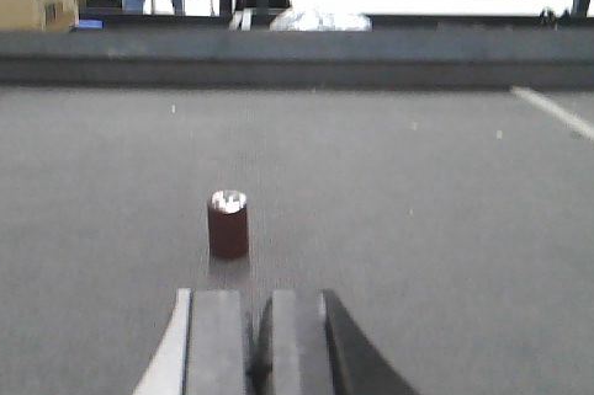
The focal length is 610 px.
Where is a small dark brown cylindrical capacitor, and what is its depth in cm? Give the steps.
Location: (227, 213)
Opposite edges: (226, 190), (229, 258)
Size in the image = √((229 - 226)² + (258 - 190)²) = 68 px
Real size ≈ 5.0 cm
Depth = focal length × real size / size in the image = 610 × 5.0 / 68 = 44.9 cm
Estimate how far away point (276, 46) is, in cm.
85.9
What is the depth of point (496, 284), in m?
0.412
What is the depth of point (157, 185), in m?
0.563
